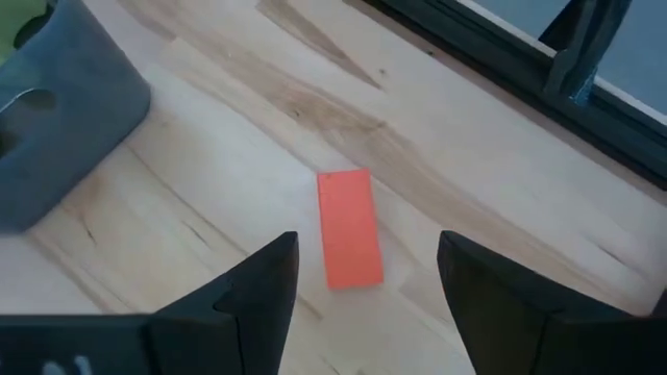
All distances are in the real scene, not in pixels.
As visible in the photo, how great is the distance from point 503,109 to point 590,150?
54 millimetres

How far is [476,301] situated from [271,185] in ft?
0.449

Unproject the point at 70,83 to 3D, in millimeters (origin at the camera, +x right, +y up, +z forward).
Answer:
(-120, 47, 149)

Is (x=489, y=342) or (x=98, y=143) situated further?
(x=98, y=143)

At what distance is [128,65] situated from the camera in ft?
0.591

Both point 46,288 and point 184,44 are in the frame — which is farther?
point 184,44

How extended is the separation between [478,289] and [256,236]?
0.132m

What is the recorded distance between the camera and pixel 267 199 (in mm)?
192

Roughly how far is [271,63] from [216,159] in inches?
2.82

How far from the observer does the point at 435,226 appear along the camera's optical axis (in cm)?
18.6

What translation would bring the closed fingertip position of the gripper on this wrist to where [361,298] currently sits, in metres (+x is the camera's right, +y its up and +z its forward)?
(0.002, -0.039, 0.068)

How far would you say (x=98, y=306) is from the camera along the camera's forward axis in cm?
17.8

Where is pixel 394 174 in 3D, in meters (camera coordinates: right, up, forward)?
(0.032, 0.008, 0.194)

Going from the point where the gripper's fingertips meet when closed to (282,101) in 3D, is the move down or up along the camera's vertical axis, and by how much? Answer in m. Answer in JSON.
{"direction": "up", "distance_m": 0.072}

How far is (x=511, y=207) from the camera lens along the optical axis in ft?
0.616

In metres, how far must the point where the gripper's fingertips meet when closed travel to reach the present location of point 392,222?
0.080

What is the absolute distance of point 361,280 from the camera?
0.558 ft

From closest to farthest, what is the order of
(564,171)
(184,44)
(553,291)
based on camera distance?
(553,291) → (564,171) → (184,44)

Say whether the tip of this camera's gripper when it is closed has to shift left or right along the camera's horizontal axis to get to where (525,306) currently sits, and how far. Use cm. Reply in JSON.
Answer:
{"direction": "right", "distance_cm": 2.5}

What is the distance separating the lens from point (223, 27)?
22.2 cm

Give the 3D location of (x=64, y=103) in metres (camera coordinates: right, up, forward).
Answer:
(-0.126, 0.039, 0.153)

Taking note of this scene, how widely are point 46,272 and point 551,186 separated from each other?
0.938 feet

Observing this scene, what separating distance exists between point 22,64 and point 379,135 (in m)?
0.164

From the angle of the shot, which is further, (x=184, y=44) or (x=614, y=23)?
(x=184, y=44)

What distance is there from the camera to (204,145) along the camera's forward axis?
0.201 metres

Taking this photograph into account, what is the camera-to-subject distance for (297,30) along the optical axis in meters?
0.220

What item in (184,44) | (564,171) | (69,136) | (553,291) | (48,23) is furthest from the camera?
(184,44)
